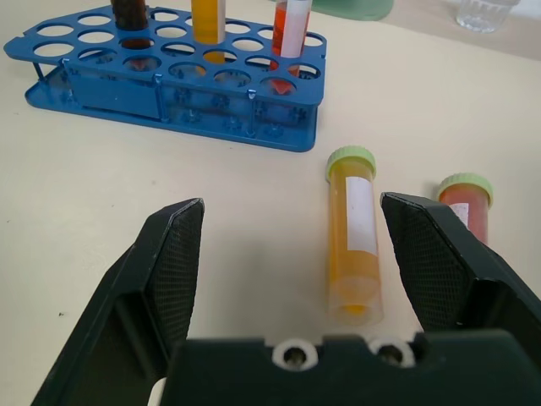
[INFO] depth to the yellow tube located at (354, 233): 20 cm.
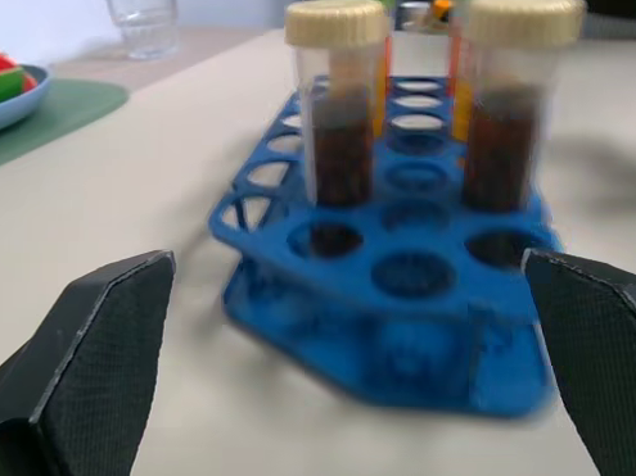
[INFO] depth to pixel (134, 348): 8 cm.
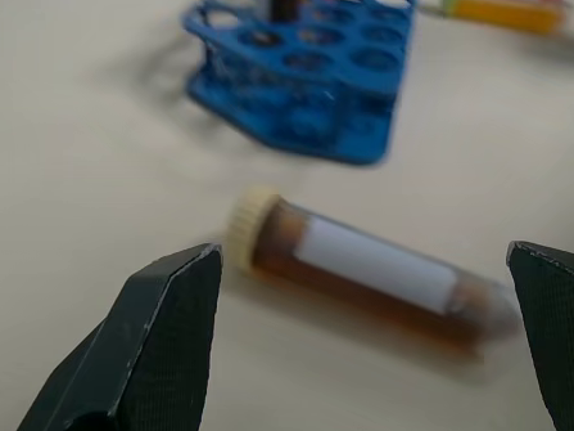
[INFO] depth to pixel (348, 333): 18 cm.
